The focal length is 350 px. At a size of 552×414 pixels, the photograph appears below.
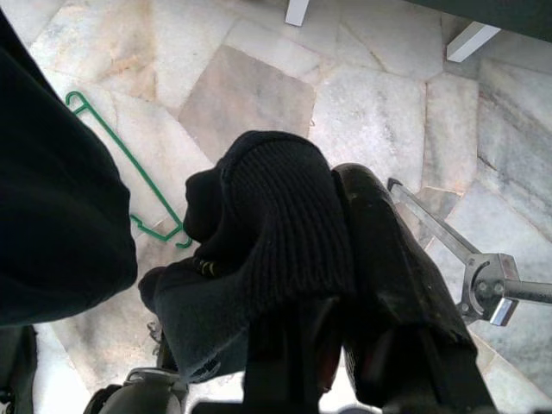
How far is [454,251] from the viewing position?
474mm

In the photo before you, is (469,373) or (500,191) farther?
(500,191)

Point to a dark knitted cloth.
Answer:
[268,250]

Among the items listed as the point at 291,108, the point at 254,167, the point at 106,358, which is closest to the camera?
the point at 254,167

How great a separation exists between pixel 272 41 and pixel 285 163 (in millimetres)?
798

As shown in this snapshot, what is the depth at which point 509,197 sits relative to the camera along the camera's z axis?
819 millimetres

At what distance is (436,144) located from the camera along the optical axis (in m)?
0.808

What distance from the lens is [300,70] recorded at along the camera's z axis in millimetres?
784

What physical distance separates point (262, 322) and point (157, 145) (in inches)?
26.98

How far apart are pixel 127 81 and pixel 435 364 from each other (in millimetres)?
782

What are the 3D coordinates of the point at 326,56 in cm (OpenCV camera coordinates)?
(11.4, -33.1, 80.1)

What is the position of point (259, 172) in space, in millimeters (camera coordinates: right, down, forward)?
(-3, -6, 68)

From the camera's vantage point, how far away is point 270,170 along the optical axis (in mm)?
67

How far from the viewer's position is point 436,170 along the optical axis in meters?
0.796

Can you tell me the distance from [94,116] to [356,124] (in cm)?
54.8

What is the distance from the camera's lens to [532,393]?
0.747 metres

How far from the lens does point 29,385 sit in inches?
23.16

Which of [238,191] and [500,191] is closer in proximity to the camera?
[238,191]
